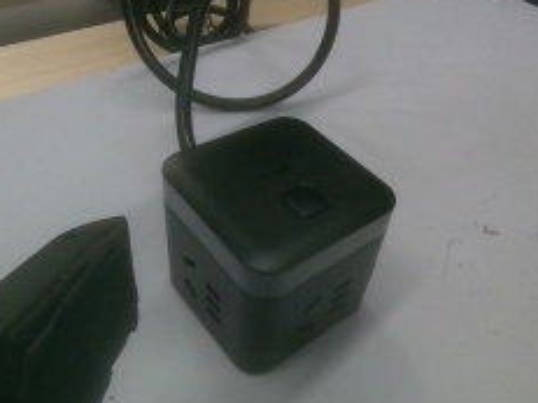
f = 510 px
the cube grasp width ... 7.9 cm
